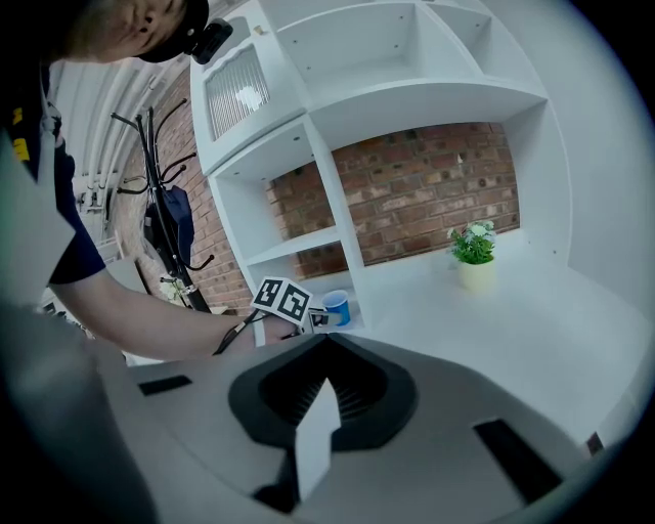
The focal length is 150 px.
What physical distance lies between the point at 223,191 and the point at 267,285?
279mm

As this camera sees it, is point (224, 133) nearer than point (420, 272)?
Yes

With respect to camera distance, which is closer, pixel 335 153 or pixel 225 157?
pixel 225 157

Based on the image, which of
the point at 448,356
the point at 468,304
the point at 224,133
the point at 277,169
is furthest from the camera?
the point at 277,169

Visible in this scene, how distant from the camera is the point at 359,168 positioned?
1.703 feet

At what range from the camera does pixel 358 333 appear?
1.173ft

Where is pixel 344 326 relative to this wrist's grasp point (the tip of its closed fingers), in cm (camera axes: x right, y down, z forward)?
(4.8, 13.5, 28.1)

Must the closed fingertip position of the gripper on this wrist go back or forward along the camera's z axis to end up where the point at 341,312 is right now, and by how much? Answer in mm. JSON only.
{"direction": "forward", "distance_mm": 263}

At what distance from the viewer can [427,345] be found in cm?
26.4

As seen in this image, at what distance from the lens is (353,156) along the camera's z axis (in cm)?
50.8

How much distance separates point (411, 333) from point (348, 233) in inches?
10.62

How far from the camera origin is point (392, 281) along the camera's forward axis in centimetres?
53.0

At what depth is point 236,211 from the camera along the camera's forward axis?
374mm

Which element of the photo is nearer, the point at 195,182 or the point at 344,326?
the point at 344,326

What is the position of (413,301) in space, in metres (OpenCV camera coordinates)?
(0.244, 0.130, 0.402)

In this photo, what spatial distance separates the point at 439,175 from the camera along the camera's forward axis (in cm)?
46.8

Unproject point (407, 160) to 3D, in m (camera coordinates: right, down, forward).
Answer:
(0.289, -0.355, 0.476)

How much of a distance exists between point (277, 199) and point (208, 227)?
490 millimetres

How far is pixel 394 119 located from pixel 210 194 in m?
0.884

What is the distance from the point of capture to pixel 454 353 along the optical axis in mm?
218

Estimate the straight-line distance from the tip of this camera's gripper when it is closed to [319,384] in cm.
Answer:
4.1

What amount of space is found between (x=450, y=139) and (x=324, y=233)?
61.9 centimetres

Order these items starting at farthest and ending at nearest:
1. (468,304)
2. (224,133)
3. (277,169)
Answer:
(277,169), (468,304), (224,133)

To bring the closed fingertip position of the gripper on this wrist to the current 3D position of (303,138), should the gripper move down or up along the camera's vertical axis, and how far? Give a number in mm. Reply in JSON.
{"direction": "up", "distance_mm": 323}

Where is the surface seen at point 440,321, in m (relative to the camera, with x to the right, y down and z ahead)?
(0.264, 0.155, 0.302)

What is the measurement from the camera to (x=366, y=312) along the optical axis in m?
0.341

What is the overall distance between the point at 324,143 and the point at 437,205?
465mm
